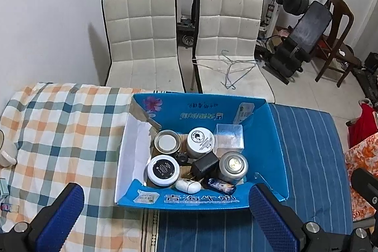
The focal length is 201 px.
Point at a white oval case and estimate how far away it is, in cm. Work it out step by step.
Location: (187, 185)
Opposite edges: (175, 183), (201, 189)
Apparent span = √((201 − 175)² + (189 − 183)²) = 27 px
Actual span ≈ 5.9 cm
Depth = focal length × actual span / apparent span = 201 × 5.9 / 27 = 43.9 cm
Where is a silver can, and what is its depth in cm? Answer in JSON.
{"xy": [233, 167], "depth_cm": 42.0}
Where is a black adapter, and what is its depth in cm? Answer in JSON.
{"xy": [205, 164], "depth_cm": 42.9}
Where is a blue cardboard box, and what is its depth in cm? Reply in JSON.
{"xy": [275, 138], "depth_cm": 40.1}
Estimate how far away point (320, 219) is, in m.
0.385
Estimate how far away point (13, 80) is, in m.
0.557
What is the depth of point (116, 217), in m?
0.414
